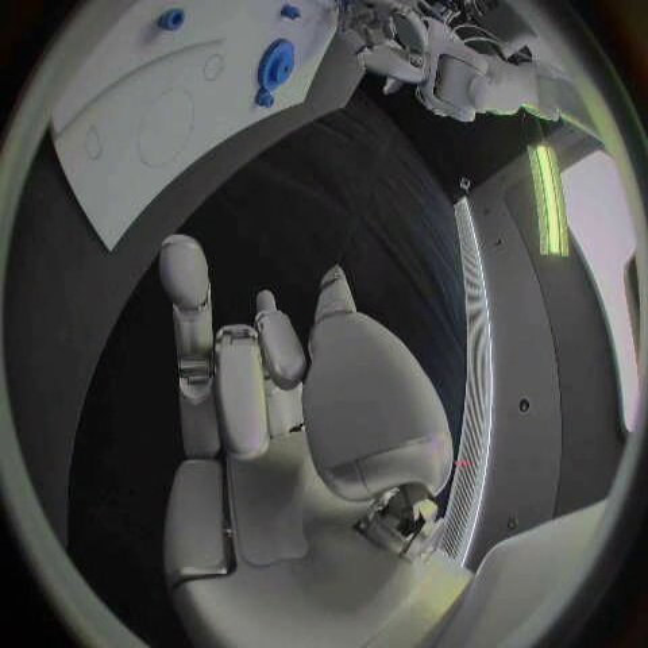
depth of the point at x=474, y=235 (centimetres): 148.3
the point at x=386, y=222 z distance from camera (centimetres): 103.8
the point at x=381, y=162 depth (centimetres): 120.8
